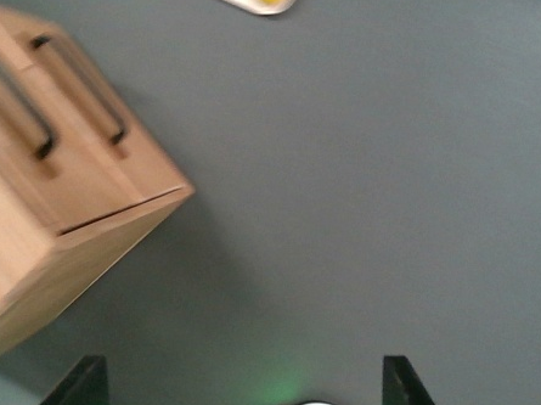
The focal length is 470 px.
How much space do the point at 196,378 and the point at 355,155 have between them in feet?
1.502

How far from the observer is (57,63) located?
0.606 m

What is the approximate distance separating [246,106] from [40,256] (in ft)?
1.218

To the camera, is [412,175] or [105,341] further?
[105,341]

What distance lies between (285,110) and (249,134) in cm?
6.3

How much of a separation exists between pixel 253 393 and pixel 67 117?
0.520 meters

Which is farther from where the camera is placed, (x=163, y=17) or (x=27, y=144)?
(x=163, y=17)

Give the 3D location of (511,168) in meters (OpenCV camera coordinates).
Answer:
(0.327, -0.046, 0.635)

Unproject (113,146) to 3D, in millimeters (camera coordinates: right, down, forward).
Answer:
(-202, -72, 603)

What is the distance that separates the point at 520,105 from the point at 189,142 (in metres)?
0.465

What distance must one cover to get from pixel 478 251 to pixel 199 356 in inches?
18.45

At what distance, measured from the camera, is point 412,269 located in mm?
687

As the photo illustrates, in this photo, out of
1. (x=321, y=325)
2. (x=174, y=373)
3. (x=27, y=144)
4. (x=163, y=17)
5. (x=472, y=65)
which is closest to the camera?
(x=27, y=144)

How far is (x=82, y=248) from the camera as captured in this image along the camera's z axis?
46.8cm

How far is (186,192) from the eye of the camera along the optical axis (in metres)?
0.700

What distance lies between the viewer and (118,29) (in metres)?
0.692

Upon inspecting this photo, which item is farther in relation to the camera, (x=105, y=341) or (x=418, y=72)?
(x=105, y=341)

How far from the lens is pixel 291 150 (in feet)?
2.242

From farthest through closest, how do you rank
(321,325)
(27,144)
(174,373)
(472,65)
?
(174,373) > (321,325) > (472,65) > (27,144)

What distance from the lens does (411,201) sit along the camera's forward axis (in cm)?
66.7

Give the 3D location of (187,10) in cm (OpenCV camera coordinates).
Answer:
(-11.8, -27.5, 66.9)

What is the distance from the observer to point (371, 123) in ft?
2.152

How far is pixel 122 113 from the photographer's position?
0.688 m
